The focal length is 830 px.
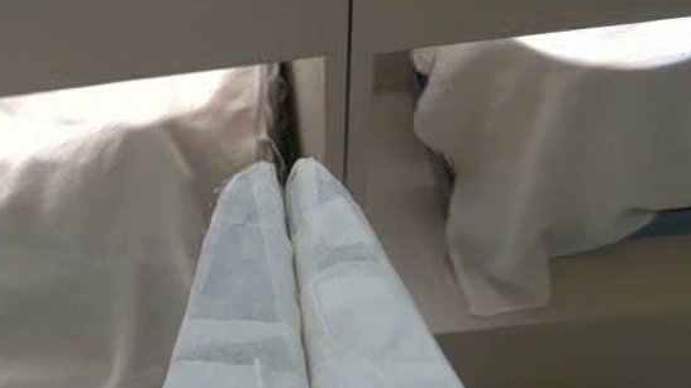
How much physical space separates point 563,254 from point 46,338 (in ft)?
1.767

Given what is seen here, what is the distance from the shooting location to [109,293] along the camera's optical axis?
2.527ft

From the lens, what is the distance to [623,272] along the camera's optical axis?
2.930 feet

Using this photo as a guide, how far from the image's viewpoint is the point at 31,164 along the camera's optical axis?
2.364 ft

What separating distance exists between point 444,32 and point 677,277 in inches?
19.74

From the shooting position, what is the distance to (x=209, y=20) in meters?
0.476

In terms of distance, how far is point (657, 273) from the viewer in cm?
89.5

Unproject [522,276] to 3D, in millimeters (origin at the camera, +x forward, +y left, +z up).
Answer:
(857, -173, -83)

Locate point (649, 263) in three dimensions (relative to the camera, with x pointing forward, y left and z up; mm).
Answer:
(900, -308, -73)

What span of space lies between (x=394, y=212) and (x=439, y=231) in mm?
53

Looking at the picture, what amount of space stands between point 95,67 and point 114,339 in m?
0.381

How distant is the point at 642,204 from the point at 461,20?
16.44 inches

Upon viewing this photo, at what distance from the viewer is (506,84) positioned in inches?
30.70

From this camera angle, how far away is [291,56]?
51.5 cm

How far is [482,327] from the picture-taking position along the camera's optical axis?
853 millimetres

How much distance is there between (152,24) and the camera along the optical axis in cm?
46.8

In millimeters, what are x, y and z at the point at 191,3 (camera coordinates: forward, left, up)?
(462, 88, 108)

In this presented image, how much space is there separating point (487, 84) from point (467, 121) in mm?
56
